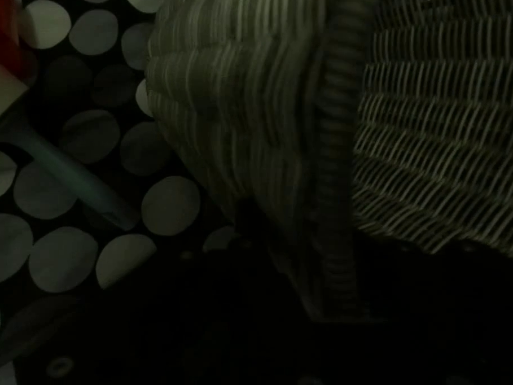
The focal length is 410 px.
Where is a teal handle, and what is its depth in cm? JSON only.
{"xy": [15, 132], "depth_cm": 30.9}
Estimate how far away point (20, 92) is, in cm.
29.9
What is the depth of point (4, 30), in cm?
27.5
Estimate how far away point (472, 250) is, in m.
0.125
